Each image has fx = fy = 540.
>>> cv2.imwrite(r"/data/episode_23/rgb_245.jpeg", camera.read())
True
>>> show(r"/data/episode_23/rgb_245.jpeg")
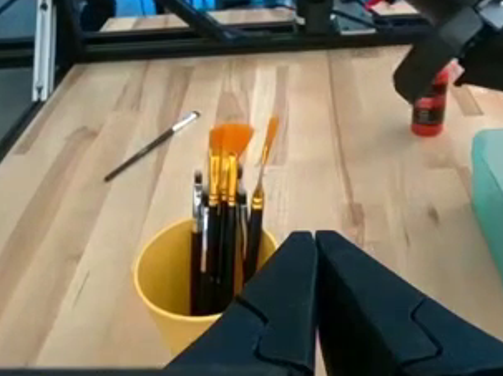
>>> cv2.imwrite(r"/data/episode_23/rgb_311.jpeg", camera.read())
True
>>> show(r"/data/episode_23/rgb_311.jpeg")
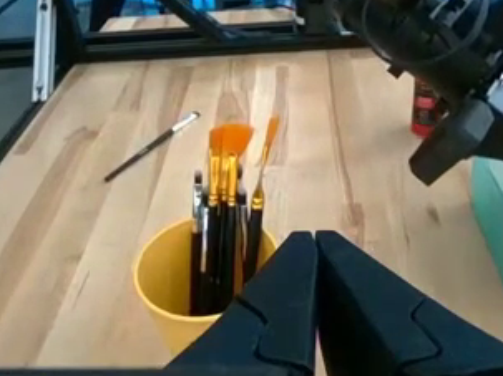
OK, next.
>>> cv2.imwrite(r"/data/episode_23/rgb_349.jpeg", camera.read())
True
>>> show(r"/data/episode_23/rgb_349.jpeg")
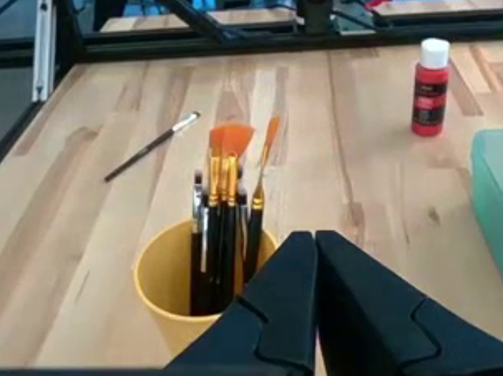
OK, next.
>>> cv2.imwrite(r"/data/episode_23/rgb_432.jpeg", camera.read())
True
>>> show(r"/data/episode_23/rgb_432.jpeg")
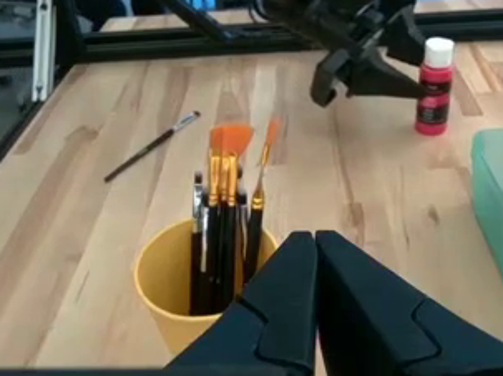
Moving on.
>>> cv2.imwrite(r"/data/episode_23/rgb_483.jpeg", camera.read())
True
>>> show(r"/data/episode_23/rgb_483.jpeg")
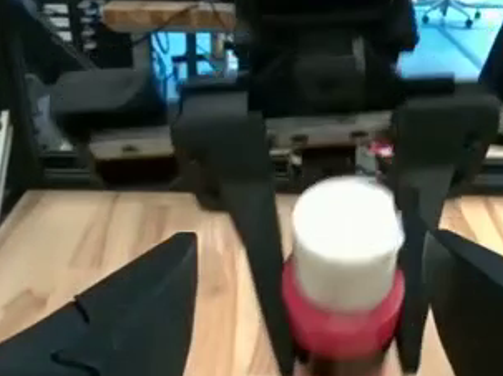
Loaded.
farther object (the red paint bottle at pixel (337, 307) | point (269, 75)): point (269, 75)
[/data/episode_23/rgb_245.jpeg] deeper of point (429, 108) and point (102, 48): point (102, 48)
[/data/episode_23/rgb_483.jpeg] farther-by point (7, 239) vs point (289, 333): 442 mm
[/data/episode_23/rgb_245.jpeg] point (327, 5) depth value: 744 mm
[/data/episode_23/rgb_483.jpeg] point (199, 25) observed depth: 1567 mm
